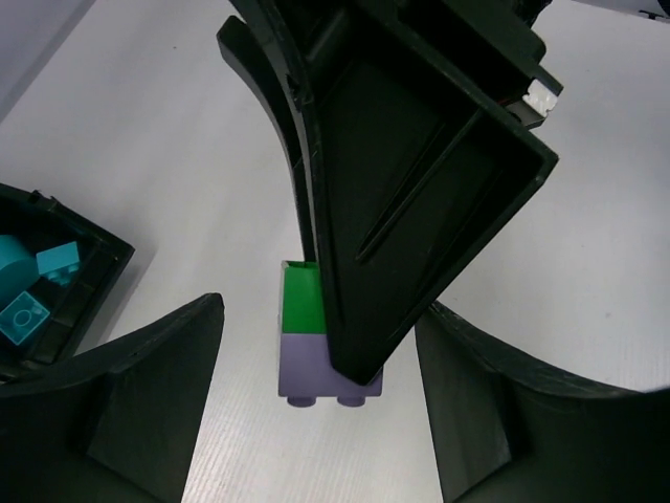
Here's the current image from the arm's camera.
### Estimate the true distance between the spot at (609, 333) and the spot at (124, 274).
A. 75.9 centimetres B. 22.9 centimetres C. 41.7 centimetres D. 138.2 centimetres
C

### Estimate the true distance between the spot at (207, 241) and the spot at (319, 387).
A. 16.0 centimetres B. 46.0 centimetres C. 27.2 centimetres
C

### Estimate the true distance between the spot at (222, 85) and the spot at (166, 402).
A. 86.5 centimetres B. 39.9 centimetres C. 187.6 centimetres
B

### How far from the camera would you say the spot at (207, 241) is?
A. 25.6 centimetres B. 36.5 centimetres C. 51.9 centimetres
B

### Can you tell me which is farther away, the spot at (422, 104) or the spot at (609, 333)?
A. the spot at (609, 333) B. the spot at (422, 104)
A

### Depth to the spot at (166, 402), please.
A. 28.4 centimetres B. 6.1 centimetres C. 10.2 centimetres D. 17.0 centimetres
C

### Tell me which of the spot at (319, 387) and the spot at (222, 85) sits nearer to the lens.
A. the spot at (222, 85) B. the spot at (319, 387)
B

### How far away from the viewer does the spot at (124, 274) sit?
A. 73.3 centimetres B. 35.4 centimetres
B

